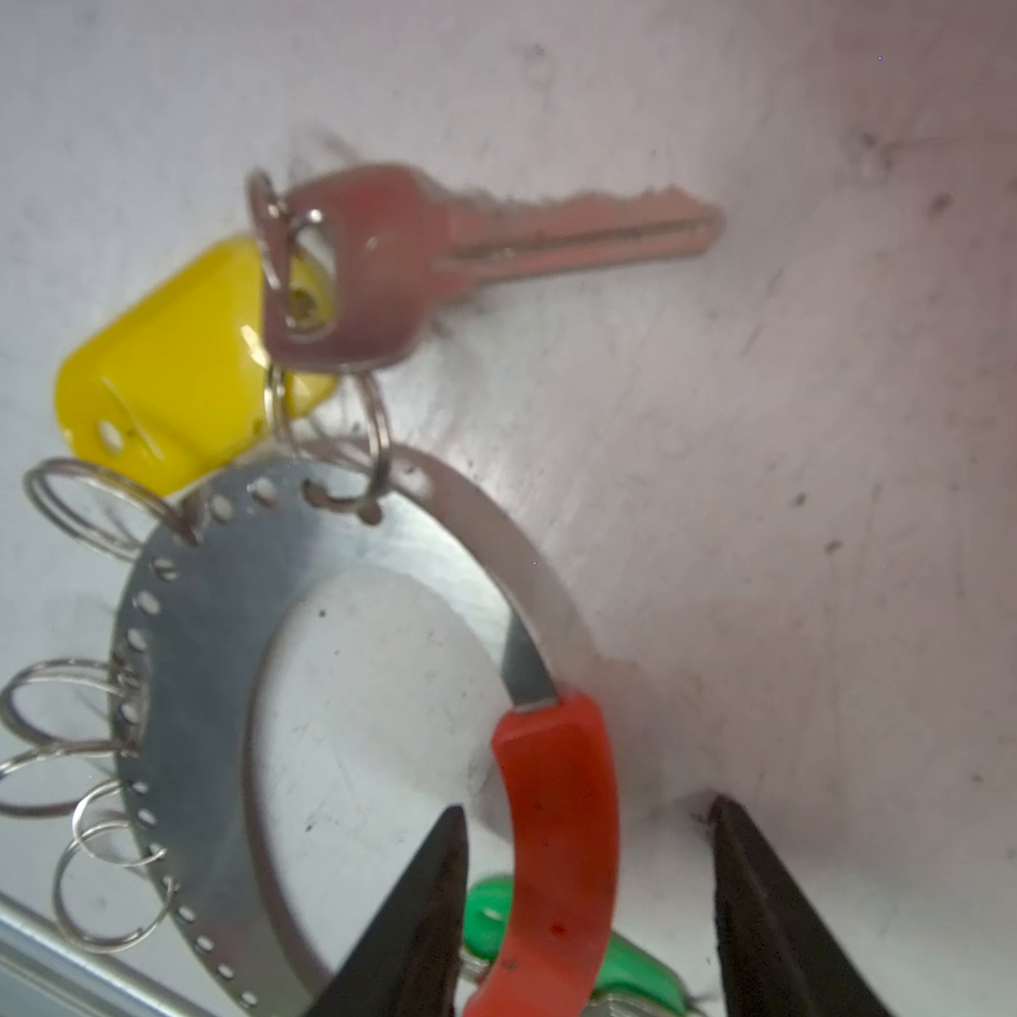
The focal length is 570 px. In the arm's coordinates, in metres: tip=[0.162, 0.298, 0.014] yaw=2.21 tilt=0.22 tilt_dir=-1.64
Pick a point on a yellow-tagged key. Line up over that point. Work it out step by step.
Yellow-tagged key: pixel (162, 381)
Where the gripper would land: (573, 839)
Offset right in the picture ~ -0.059 m
Offset up in the picture ~ 0.068 m
Picture right, in the arm's axes = (cos(yaw), sin(yaw)) = (cos(2.21), sin(2.21)) = (-0.597, 0.803)
Picture up, in the arm's axes = (-sin(yaw), cos(yaw)) = (-0.803, -0.597)
Move = offset right * picture right + offset up * picture up = -0.059 * (-0.597, 0.803) + 0.068 * (-0.803, -0.597) = (-0.019, -0.088) m
Goal = tip + move = (0.162, 0.298) + (-0.019, -0.088) = (0.143, 0.210) m
Distance to move = sqrt((-0.019)**2 + (-0.088)**2) = 0.090 m
Already lined up (within 0.02 m)? 0.090 >= 0.02, so no
